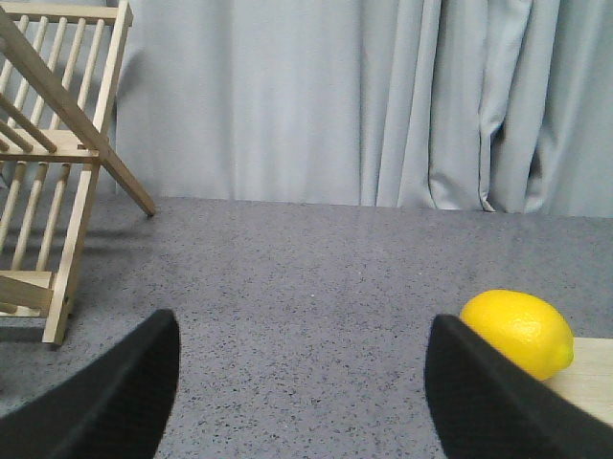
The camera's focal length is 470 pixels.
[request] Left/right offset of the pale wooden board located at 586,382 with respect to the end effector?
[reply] Something like 8.9 in right.
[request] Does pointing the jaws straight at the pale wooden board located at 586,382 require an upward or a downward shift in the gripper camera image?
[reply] Down, as the camera sees it.
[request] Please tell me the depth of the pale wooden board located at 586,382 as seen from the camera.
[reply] It's about 14.9 in away.
